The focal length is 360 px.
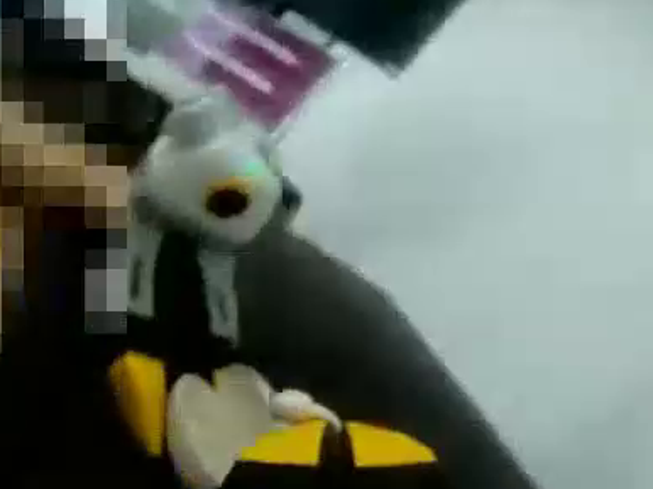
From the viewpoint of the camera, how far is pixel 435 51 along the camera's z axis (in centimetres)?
123.1

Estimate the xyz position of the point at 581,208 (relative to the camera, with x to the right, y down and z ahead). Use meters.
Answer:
(0.532, -0.081, 0.612)

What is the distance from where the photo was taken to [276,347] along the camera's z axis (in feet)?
1.03

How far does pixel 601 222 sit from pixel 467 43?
0.89m

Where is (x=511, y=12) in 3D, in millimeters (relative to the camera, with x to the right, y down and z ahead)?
(677, -876, 996)

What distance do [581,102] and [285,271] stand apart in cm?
82.8

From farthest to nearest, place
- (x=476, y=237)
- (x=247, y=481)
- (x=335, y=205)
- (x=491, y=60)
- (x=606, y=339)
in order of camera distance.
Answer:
(x=335, y=205) > (x=491, y=60) > (x=476, y=237) > (x=606, y=339) > (x=247, y=481)

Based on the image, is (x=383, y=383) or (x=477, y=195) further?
(x=477, y=195)

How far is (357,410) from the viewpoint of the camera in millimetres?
309

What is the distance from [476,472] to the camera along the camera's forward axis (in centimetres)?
34.0

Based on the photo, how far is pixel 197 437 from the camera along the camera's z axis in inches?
5.07

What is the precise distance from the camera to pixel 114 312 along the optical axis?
0.481 ft

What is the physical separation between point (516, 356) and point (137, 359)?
667mm

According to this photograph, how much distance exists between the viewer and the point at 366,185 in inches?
46.97

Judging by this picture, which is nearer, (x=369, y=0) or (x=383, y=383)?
(x=383, y=383)

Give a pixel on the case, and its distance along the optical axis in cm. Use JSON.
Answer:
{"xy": [215, 427], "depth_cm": 14.1}

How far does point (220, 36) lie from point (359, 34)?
32.1cm

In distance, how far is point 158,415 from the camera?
0.13m
